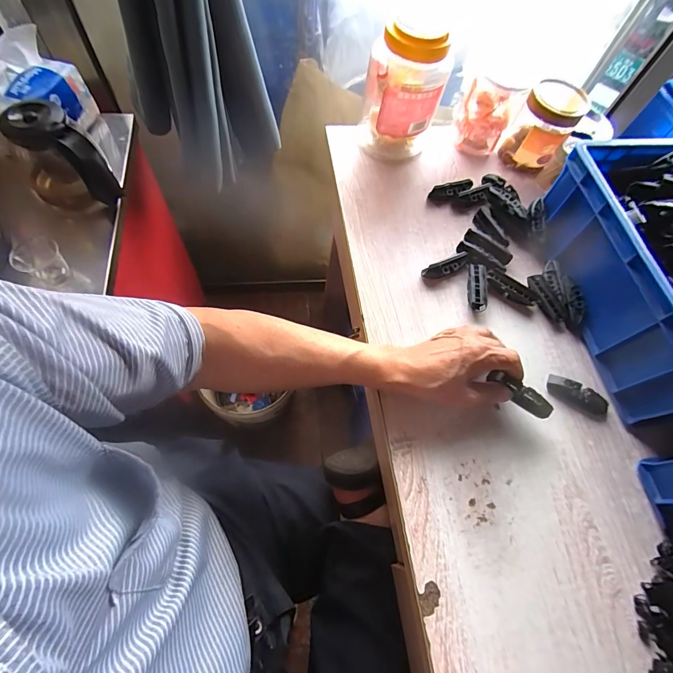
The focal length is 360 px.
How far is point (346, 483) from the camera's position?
1.657ft

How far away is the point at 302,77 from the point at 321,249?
482 mm

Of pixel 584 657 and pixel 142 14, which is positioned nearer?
pixel 584 657

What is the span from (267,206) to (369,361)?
3.123 feet

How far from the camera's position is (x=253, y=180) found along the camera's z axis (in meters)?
1.12

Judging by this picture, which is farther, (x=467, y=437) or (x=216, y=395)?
(x=216, y=395)

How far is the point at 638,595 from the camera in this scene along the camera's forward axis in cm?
35.3

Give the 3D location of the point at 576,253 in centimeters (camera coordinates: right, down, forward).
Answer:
(31.9, -11.0, 48.1)

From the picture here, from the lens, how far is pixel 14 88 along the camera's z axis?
20.79 inches

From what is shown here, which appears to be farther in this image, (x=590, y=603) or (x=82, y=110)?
(x=82, y=110)

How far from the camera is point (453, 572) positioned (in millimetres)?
347

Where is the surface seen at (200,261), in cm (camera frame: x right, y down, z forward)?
(-49.4, -27.4, 131.6)

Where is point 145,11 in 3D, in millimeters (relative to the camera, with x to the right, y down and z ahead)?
(-268, -457, 508)

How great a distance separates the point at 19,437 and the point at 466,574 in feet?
1.24

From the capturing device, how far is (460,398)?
373 mm

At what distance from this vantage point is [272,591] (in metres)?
0.40

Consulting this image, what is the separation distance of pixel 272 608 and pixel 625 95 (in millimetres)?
1115

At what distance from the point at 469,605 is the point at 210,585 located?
0.24m

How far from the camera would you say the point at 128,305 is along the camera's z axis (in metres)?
0.32

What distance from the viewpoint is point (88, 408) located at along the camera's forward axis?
0.847 feet

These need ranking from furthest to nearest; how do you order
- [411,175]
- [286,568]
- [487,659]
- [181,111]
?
[181,111]
[411,175]
[286,568]
[487,659]

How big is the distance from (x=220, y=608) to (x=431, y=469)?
23.8cm

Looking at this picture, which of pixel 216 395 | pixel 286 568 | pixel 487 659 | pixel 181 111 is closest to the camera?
pixel 487 659
